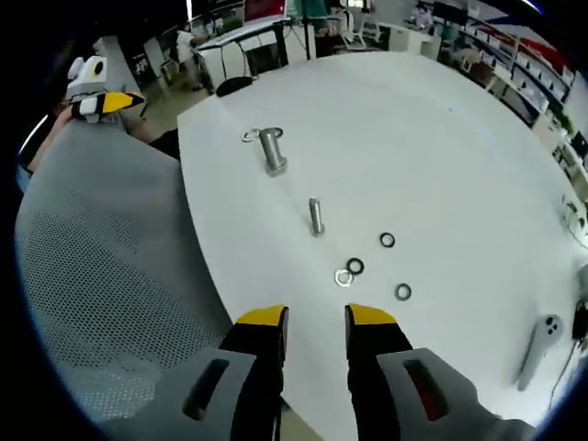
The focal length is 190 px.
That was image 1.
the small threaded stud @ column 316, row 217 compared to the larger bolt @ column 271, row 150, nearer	The small threaded stud.
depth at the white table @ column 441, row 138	28 cm.
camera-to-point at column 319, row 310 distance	18 cm.
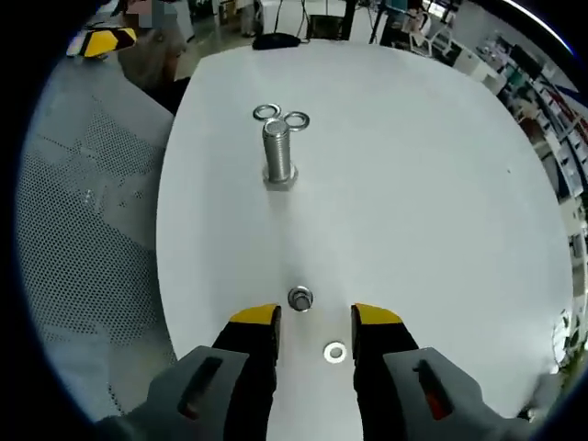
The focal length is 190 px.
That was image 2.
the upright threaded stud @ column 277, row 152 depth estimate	14 cm.
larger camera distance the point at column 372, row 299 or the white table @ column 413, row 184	The white table @ column 413, row 184.
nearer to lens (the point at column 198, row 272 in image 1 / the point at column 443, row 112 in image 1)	The point at column 198, row 272 in image 1.
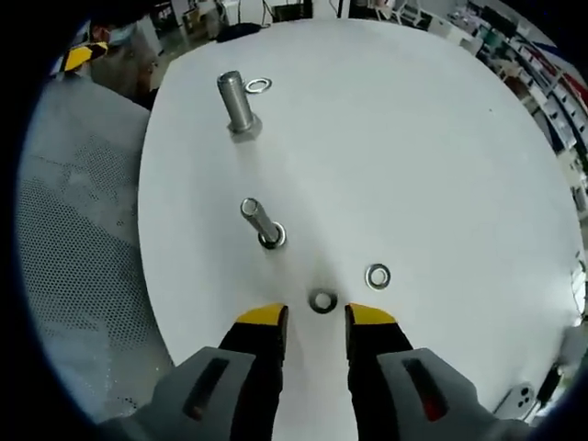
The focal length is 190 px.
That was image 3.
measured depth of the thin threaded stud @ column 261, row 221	9 cm.
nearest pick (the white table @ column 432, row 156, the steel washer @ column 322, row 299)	The steel washer.
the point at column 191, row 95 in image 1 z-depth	260 cm.
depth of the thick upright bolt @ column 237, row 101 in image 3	13 cm.
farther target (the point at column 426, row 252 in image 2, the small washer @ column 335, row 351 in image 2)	The point at column 426, row 252 in image 2.
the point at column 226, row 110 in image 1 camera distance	39 cm.
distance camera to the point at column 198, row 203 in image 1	26 cm.
